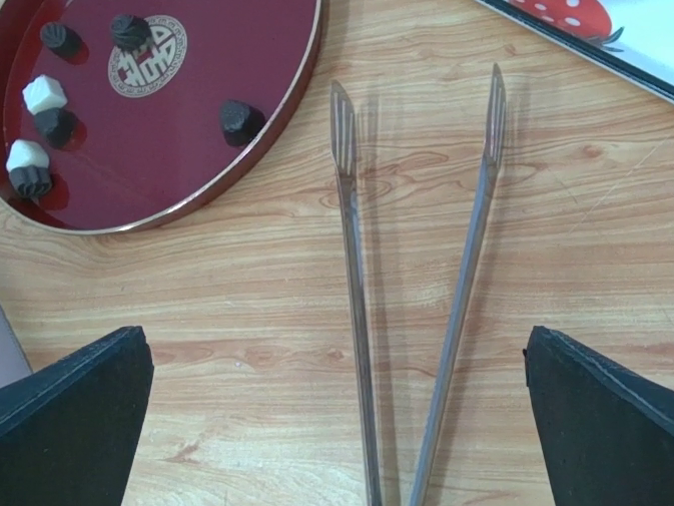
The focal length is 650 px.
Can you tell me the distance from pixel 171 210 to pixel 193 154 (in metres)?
0.06

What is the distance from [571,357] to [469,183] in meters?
0.26

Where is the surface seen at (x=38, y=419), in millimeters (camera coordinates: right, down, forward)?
(-45, 25, 96)

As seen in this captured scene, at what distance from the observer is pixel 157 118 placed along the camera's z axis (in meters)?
0.47

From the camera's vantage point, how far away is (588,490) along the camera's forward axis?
0.363 ft

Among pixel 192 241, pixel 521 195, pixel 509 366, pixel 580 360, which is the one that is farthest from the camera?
pixel 192 241

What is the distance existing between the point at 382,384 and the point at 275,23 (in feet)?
0.87

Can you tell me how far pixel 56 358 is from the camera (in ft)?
1.45

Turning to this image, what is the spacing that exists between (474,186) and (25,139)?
0.34m

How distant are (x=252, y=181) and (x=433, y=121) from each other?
0.12 m

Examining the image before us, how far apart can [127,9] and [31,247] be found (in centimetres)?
20.3

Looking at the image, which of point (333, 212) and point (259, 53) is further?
point (259, 53)

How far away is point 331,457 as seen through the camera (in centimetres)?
35.5

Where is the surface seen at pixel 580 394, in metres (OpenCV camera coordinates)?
(0.044, 0.025, 0.115)

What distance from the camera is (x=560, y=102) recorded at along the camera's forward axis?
0.37 m

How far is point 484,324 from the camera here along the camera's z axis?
1.145 feet

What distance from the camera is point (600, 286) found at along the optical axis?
0.33 metres

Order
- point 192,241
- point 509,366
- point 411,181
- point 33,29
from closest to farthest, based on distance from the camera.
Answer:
point 509,366
point 411,181
point 192,241
point 33,29

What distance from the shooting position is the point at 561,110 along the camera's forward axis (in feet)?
1.22

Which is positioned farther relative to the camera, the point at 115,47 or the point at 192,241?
the point at 115,47

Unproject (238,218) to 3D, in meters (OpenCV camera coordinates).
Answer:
(-0.064, -0.022, 0.425)

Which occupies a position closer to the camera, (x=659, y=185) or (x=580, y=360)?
(x=580, y=360)

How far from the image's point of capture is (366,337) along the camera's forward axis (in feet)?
1.21
